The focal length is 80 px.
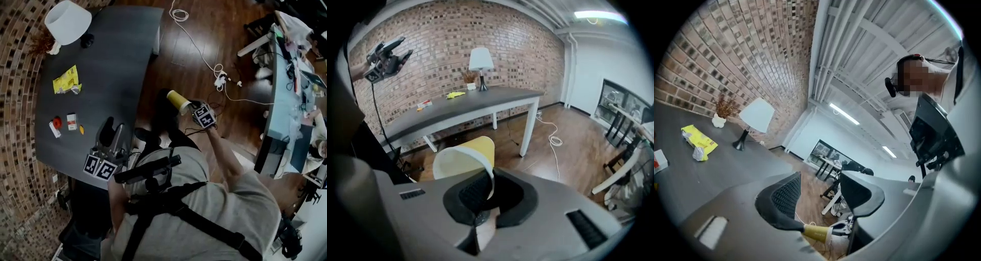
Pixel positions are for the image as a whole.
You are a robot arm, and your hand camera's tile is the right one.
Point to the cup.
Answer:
(817, 234)

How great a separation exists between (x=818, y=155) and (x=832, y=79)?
10.118 feet

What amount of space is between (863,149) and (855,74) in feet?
11.72

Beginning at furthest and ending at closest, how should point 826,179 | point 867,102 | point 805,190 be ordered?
1. point 826,179
2. point 867,102
3. point 805,190

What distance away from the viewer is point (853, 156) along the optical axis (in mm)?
3668

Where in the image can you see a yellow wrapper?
(699, 140)

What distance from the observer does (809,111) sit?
3668 mm

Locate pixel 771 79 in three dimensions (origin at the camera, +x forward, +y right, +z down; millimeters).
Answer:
(811, -644, -697)

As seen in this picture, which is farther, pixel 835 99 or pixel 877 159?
pixel 877 159

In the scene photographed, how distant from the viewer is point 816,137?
350.0 cm

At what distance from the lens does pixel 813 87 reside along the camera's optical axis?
2563mm

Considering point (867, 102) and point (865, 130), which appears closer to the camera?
point (867, 102)

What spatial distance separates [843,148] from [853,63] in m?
3.34

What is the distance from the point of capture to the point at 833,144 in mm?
3599

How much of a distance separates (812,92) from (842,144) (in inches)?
106.67

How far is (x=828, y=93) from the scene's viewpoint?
2734 mm

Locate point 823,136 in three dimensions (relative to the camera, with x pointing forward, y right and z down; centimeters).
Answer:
(355.5, 16.9, 25.2)

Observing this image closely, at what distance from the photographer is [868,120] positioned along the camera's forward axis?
2.69 m

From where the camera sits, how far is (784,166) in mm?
604
